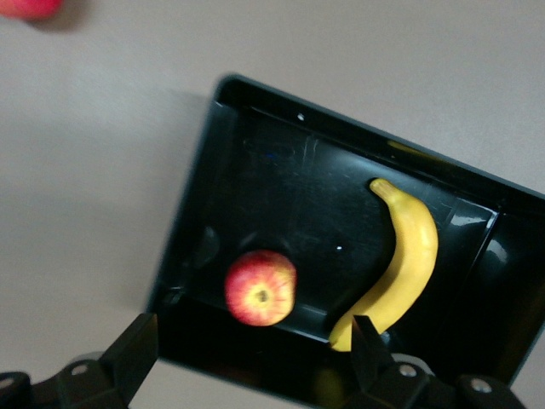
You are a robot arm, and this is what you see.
Operator: Estimate the apple's real width, not how big it looks in the image. Report lengths in inches.
Robot: 2.6 in
Operator: The apple — depth (inches)?
Robot: 11.9 in
